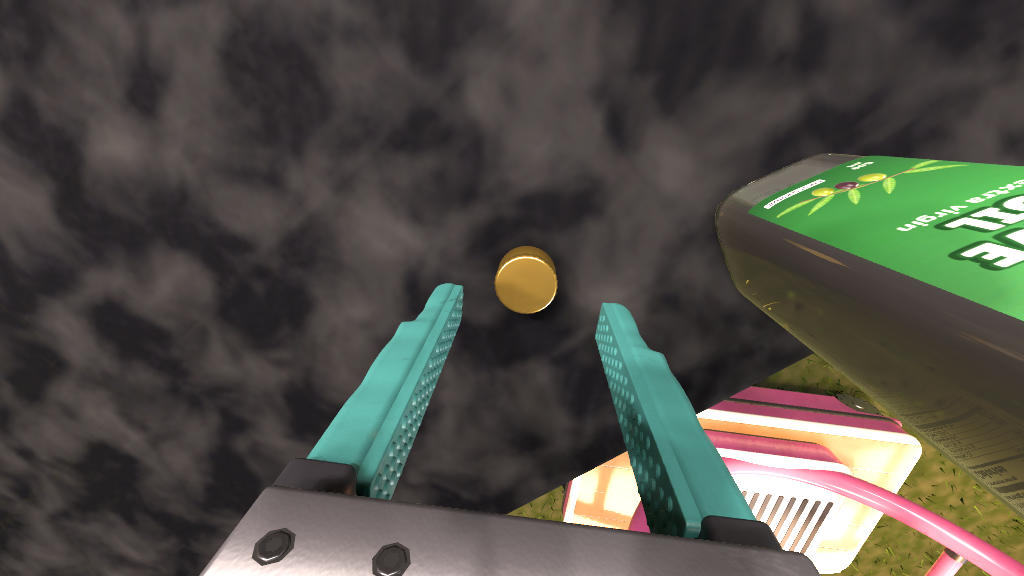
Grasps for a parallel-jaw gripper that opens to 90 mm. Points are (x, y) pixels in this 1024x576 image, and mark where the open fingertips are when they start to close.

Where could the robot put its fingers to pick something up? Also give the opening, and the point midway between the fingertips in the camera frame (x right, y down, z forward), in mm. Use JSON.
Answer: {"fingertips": [[476, 269], [575, 277]], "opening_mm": 53, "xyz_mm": [7, -8, 209]}

